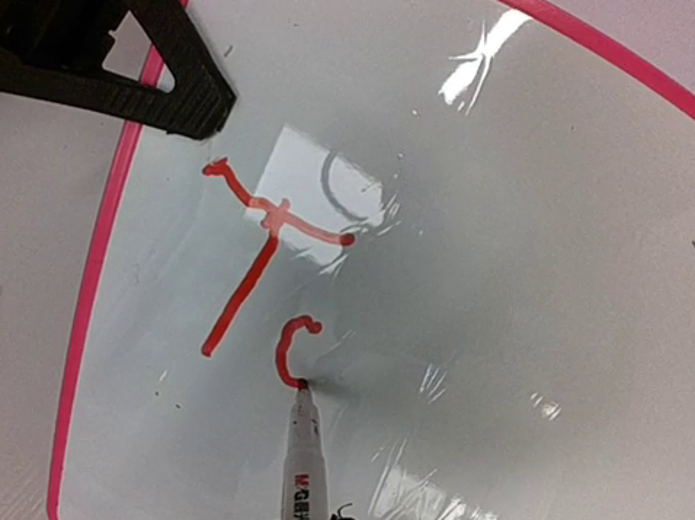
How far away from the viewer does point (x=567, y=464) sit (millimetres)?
Its depth is about 151mm.
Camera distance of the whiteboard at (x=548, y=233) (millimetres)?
137mm, roughly.
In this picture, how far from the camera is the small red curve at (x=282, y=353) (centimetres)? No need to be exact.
I'd estimate 16cm.
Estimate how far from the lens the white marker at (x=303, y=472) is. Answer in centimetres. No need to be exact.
Maybe 11cm.
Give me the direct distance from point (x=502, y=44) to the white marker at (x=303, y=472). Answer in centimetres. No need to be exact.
It comes to 12cm.
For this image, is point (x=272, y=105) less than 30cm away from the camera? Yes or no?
Yes
